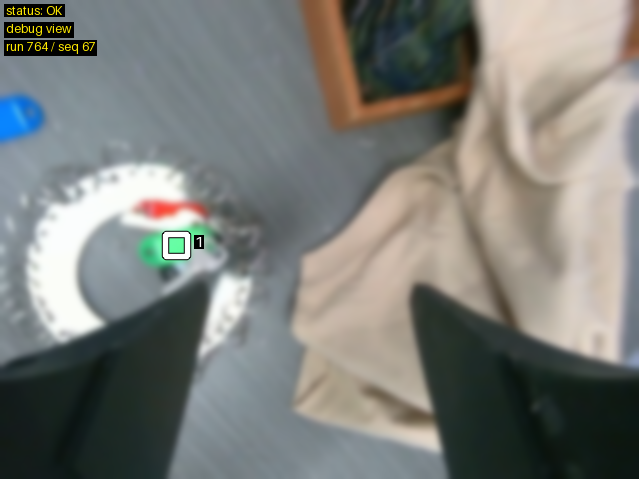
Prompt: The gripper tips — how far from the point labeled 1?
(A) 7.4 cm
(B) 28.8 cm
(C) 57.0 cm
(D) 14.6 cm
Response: D

